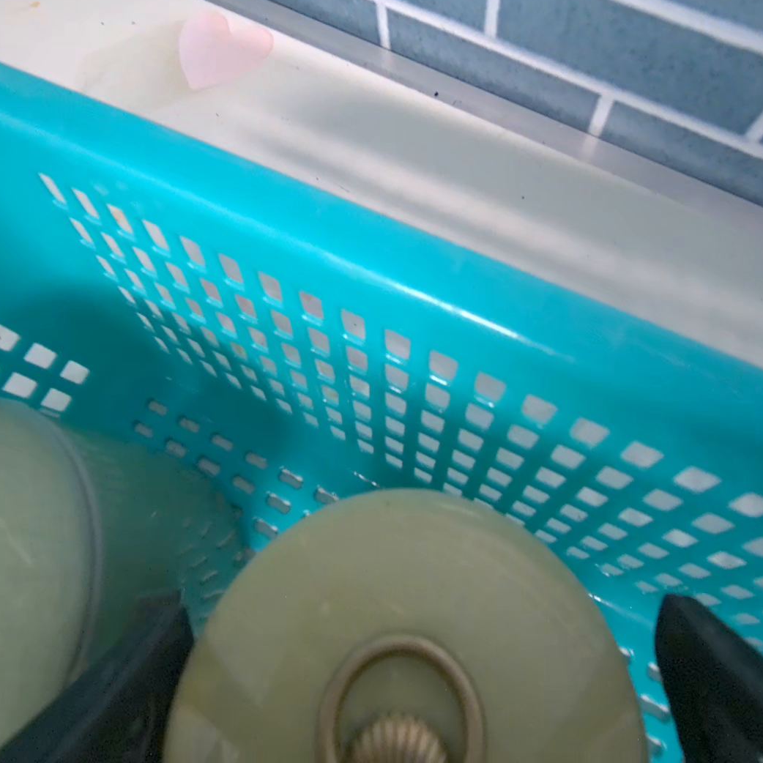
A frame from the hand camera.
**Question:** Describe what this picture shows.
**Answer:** A perforated plastic basket holds pale green objects, one with a ring-shaped handle on top, between two dark gripper fingers, with a small heart on the white surface behind and a brick-patterned wall beyond.

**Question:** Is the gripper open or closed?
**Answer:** The gripper is open, with its two dark fingers spread well apart.

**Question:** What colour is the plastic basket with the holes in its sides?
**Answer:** The basket is turquoise.

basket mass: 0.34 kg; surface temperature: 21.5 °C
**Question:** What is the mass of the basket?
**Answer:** The basket's mass is 0.34 kg.

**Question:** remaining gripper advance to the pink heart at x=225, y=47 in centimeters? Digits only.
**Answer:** 25.0

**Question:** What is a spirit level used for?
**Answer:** A spirit level is used to check whether a surface is perfectly horizontal or vertical.

